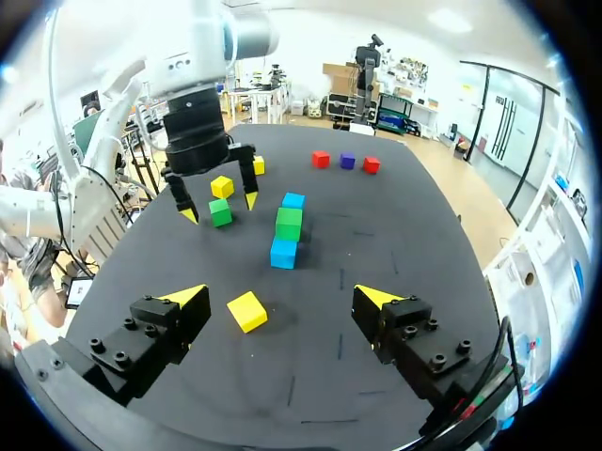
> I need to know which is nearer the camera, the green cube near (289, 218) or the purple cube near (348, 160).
The green cube is closer to the camera.
